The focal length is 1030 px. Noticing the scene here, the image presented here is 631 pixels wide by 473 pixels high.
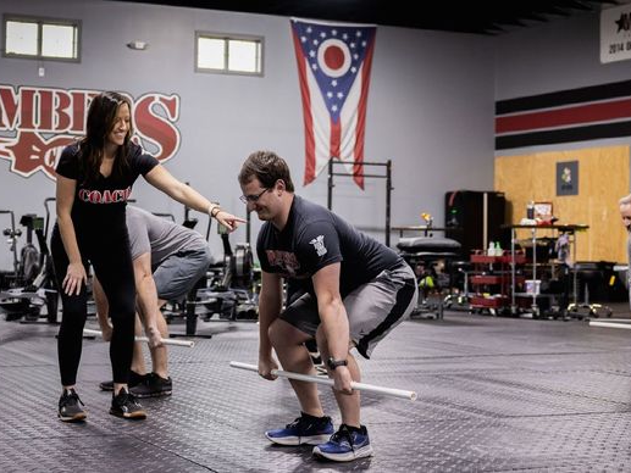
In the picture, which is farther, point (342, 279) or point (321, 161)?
point (321, 161)

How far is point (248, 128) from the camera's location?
16.9 m

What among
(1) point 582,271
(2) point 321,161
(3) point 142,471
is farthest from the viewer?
(2) point 321,161

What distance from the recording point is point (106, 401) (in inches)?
191

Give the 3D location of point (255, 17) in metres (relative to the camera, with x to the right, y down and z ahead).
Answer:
(-0.97, -3.57, 16.81)

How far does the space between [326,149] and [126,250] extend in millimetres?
13137

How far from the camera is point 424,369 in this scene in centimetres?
653

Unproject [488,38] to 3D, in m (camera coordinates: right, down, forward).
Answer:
(3.16, -3.61, 18.74)

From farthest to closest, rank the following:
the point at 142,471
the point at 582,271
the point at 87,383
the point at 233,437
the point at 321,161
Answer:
the point at 321,161, the point at 582,271, the point at 87,383, the point at 233,437, the point at 142,471

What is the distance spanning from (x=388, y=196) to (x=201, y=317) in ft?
22.5

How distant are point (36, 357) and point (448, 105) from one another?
12.8m

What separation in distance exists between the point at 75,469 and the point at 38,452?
334 mm

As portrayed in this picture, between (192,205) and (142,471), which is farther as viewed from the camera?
(192,205)

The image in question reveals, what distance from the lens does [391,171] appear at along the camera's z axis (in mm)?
17532

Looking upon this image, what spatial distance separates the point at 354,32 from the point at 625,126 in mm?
4759

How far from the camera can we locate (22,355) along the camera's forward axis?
22.7 feet

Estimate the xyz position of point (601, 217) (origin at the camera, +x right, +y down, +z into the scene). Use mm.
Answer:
(4566, -302, 16429)

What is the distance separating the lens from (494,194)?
59.8ft

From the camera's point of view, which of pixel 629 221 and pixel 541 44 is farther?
pixel 541 44

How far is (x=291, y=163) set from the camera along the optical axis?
16959 millimetres

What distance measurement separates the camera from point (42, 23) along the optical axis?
624 inches

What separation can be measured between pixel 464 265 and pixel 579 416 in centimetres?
970

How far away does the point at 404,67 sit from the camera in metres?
18.0
